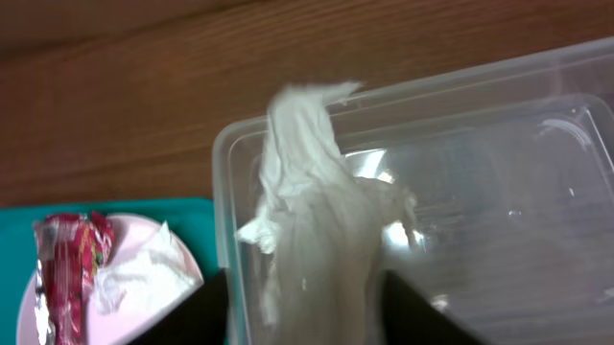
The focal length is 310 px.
Distance and direction, both horizontal and vertical, from the gripper's aim to the plate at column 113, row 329 (centimeters)? Digits only. Count right and down as positive.
[-18.3, 18.8]
how far ahead of the gripper tips is the plate along its axis
[centimeters] Digits only.
13.2
